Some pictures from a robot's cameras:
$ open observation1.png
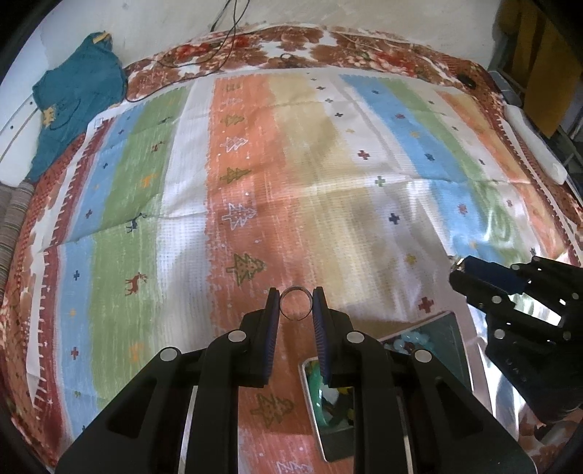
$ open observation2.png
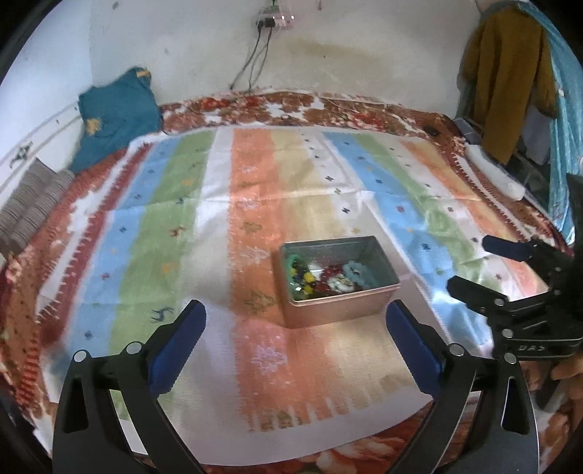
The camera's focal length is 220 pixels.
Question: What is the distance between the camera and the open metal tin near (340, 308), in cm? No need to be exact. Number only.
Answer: 26

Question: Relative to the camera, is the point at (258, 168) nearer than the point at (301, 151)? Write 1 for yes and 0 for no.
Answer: 1

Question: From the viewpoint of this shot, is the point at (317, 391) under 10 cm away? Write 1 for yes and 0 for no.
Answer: 0

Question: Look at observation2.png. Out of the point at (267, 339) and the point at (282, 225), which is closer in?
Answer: point at (267, 339)

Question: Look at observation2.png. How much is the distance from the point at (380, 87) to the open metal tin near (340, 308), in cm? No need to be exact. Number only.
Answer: 117

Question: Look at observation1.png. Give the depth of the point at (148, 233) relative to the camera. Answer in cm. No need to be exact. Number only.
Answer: 24

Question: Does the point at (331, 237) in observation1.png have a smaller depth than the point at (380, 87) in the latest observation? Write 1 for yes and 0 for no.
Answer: 1

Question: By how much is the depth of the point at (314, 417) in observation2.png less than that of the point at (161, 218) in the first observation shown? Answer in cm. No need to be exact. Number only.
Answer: 6

